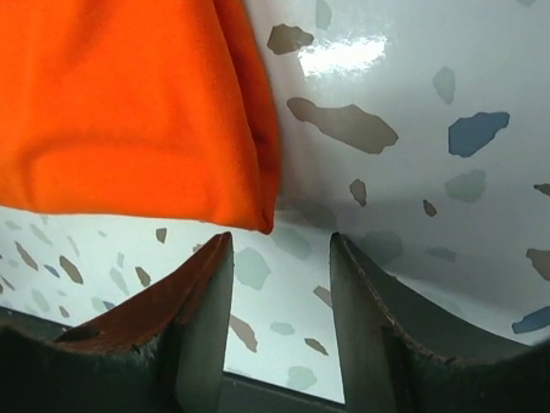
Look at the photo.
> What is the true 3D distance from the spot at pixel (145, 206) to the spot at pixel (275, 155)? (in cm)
5
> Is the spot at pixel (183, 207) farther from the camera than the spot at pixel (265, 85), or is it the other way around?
spot at pixel (183, 207)
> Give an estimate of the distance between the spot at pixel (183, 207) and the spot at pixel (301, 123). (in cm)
5
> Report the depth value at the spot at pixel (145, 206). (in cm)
16
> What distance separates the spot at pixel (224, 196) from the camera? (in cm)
14
